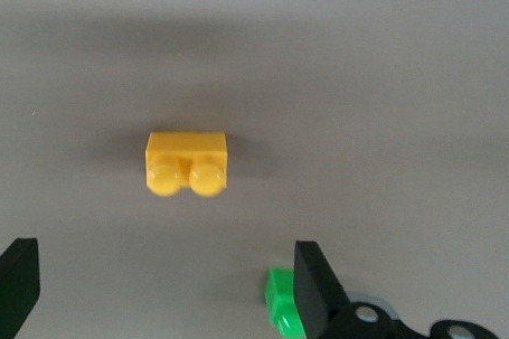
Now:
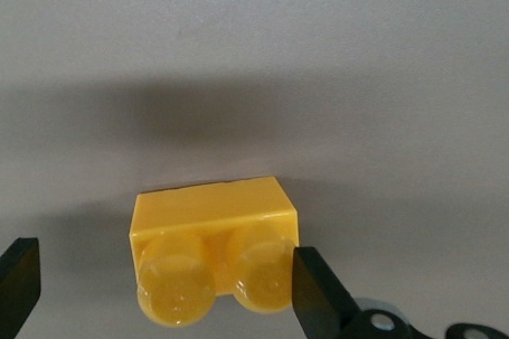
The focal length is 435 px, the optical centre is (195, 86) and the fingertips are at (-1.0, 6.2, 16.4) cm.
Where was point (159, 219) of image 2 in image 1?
[161, 146]
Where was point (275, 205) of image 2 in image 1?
[217, 147]
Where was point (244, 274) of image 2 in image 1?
[197, 177]
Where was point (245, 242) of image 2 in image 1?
[199, 163]
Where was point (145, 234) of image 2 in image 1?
[153, 152]
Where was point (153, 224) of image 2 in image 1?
[158, 148]
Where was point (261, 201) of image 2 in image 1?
[211, 145]
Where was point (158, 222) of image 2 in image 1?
[160, 147]
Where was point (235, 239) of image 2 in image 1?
[195, 161]
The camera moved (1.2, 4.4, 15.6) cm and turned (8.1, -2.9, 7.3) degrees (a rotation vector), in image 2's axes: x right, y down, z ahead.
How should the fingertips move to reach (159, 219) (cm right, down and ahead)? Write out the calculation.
In image 1: (161, 146)
Lens distortion: small
Without the rotation = (161, 146) rotated by (-8.1, 2.9, -7.3) degrees = (194, 213)
Disparity in x = 194 − 159 = 35 px
Pixels from centre = 194 − 195 = -1 px
Depth = (focal length × move right − pixels from centre × move ahead) ÷ disparity = (435 × 1.2 − (-1) × 15.6) ÷ 35 = (522 − (-15.6)) ÷ 35 = 537.6 ÷ 35 = 15.4 cm
Right of the camera = (x − centre x) × depth ÷ focal length = (159 − 195) × 15.4 ÷ 435 = -1.3 cm
Down from the camera = (y − centre y) × depth ÷ focal length = (219 − 86) × 15.4 ÷ 435 = 4.7 cm
Offset = (right, down, depth) − fingertips = (-1.3, 4.7, 15.4) − (-1.0, 6.2, 16.4) = (-0.3, -1.5, -1.0) cm
Between the fingers? maybe
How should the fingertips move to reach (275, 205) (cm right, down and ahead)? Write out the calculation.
In image 1: (217, 147)
Lens distortion: small
Without the rotation = (217, 147) rotated by (-8.1, 2.9, -7.3) degrees = (252, 207)
Disparity in x = 252 − 275 = -23 px
Pixels from centre = 252 − 195 = 57 px
Depth = (focal length × move right − pixels from centre × move ahead) ÷ disparity = (435 × 1.2 − 57 × 15.6) ÷ (-23) = (522 − 889.2) ÷ (-23) = -367.2 ÷ (-23) = 16.0 cm
Right of the camera = (x − centre x) × depth ÷ focal length = (275 − 195) × 16.0 ÷ 435 = 2.9 cm
Down from the camera = (y − centre y) × depth ÷ focal length = (205 − 86) × 16.0 ÷ 435 = 4.4 cm
Offset = (right, down, depth) − fingertips = (2.9, 4.4, 16.0) − (-1.0, 6.2, 16.4) = (3.9, -1.8, -0.4) cm
Between the fingers? maybe
